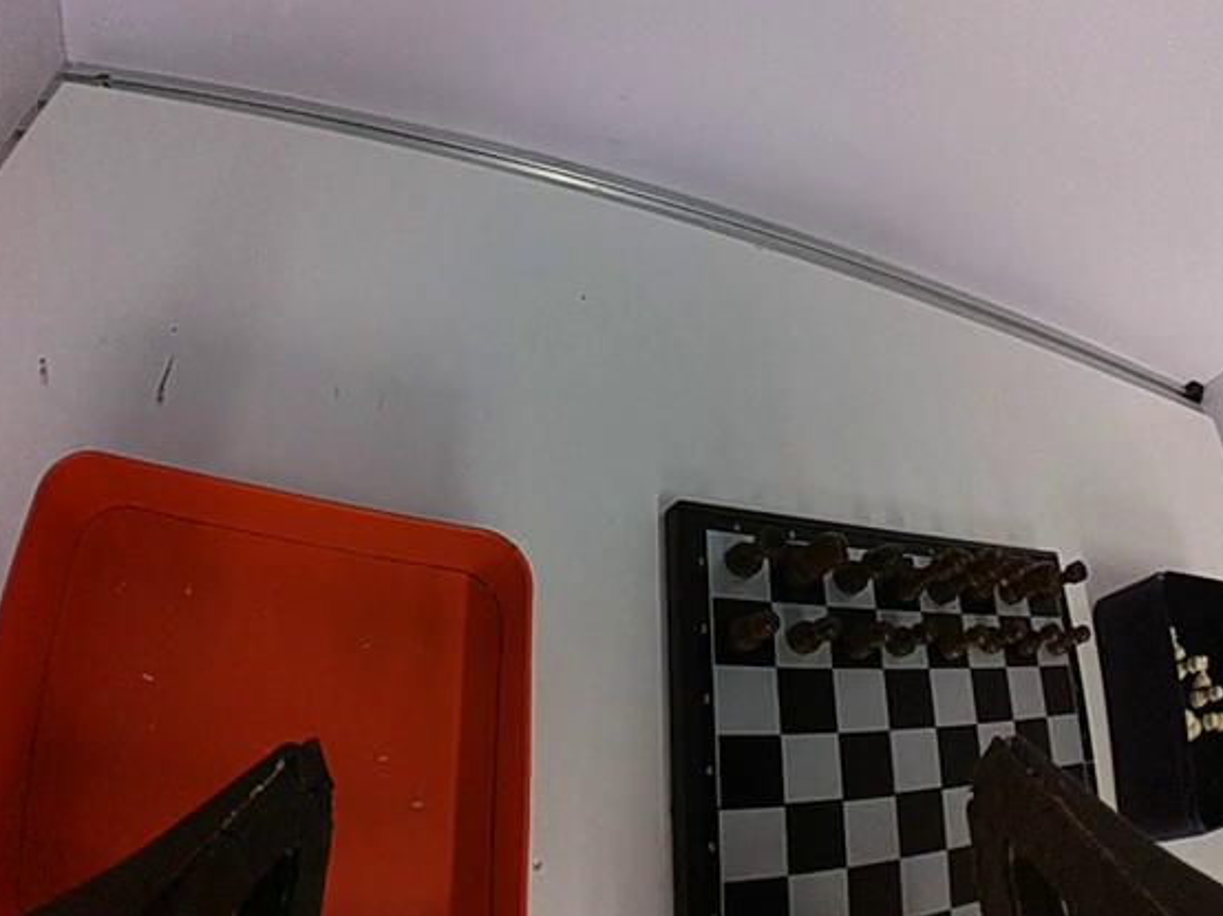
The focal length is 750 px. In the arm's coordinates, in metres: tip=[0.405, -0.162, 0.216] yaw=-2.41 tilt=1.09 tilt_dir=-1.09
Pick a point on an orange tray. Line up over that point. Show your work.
Orange tray: at (257, 581)
Going straight down, the gripper lands at: (422, 816)
Error right in the image: about -0.077 m
Error up in the image: about 0.082 m
Image right, in the arm's axes = (cos(yaw), sin(yaw)) = (cos(-2.41), sin(-2.41)) = (-0.744, -0.668)
Image up, in the arm's axes = (-sin(yaw), cos(yaw)) = (0.668, -0.744)
Move = error right * image right + error up * image up = -0.077 * (-0.744, -0.668) + 0.082 * (0.668, -0.744) = (0.112, -0.010) m
Target = tip + move = (0.405, -0.162) + (0.112, -0.010) = (0.517, -0.172) m
Length of the move = sqrt(0.112^2 + (-0.010)^2) = 0.112 m
Lined up before moving (within 0.02 m)? 0.112 >= 0.02, so no
